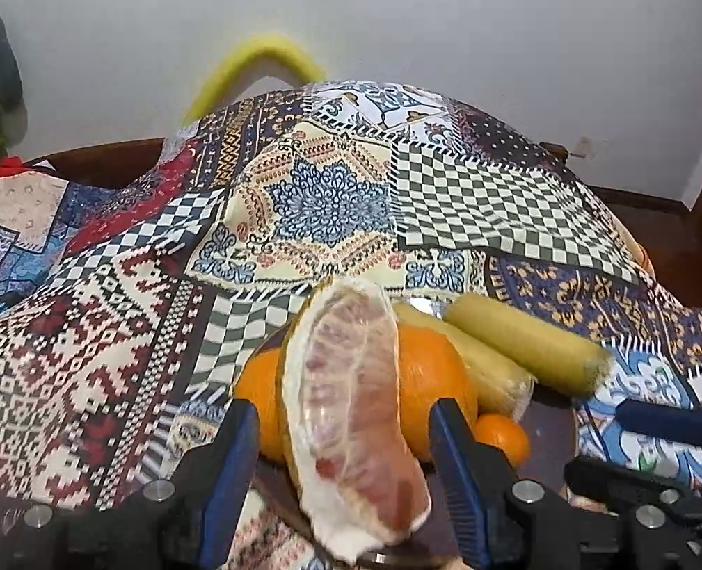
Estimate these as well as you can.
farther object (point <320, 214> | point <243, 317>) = Point <320, 214>
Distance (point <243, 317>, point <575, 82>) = 161.9 centimetres
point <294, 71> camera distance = 122.8 centimetres
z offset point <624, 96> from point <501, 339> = 113.4 centimetres
